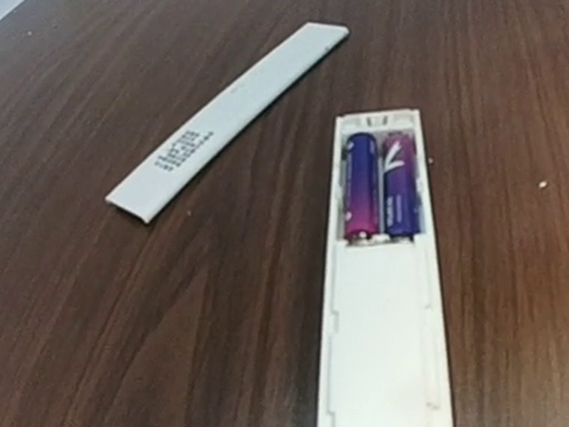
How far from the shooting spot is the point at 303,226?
0.174 meters

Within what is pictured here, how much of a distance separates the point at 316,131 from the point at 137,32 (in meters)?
0.208

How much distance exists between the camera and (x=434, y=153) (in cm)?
18.3

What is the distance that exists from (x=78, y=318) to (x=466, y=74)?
0.192 m

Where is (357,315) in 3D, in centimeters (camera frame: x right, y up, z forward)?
(1.7, -2.4, 11.8)

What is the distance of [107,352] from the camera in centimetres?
15.9

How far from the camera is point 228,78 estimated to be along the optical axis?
0.260m

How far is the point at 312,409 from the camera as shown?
0.128 metres

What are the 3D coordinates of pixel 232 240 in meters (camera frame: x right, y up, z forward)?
(-0.018, -0.009, 0.178)

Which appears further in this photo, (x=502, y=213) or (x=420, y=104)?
(x=420, y=104)

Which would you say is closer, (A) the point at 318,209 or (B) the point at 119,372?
(B) the point at 119,372

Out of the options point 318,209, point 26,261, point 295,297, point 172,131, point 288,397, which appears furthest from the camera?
point 172,131

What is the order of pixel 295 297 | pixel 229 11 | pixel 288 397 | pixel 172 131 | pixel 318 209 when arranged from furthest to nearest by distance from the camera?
pixel 229 11
pixel 172 131
pixel 318 209
pixel 295 297
pixel 288 397

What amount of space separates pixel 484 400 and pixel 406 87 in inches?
5.71

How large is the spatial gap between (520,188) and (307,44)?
14.4 cm

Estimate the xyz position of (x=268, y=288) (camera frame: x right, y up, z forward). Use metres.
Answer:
(-0.005, -0.024, 0.160)

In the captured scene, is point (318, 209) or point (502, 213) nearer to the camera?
point (502, 213)

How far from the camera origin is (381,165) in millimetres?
152

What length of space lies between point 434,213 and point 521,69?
9.9 centimetres

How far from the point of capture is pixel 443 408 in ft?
0.321

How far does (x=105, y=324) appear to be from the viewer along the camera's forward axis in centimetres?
16.7

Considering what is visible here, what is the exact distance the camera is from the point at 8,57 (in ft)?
1.334

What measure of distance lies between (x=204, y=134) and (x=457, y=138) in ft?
0.353
